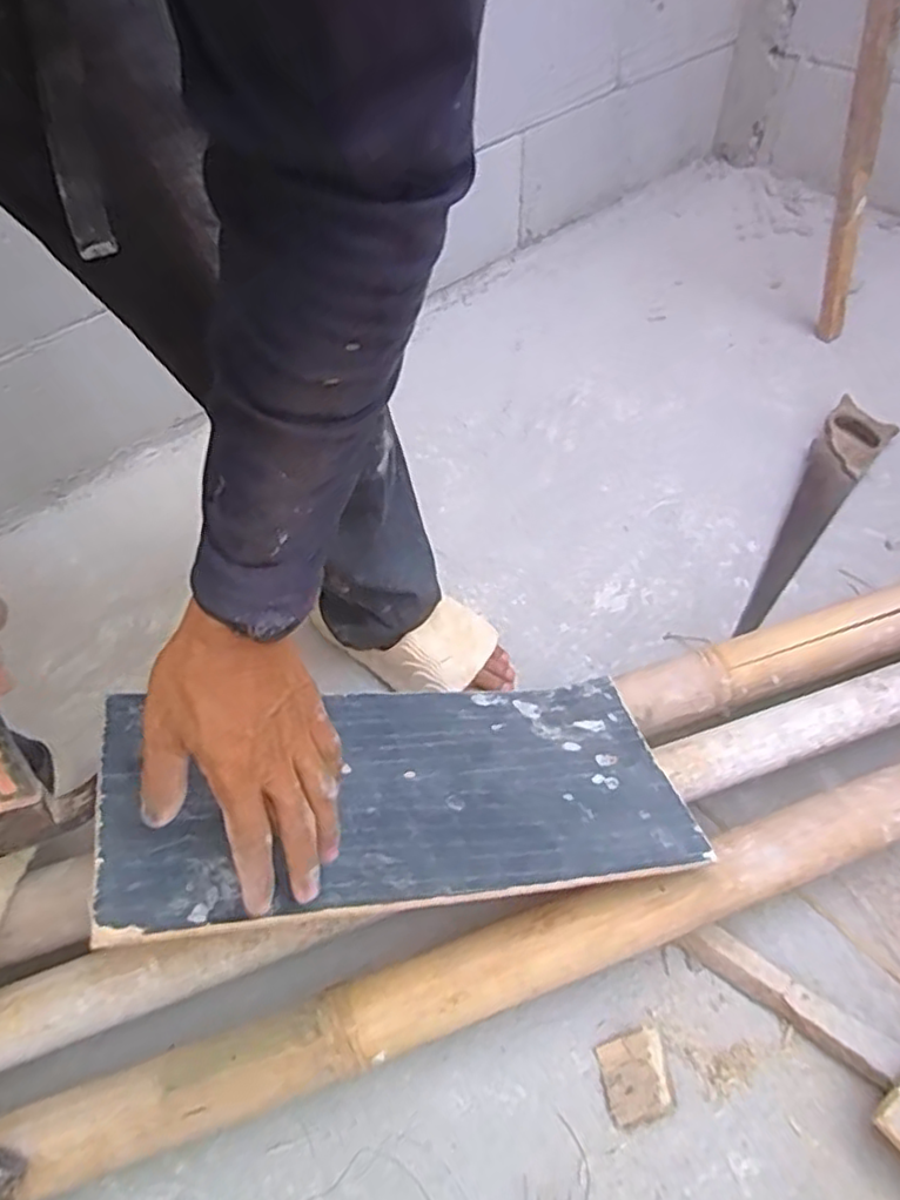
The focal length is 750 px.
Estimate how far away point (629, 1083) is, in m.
0.606
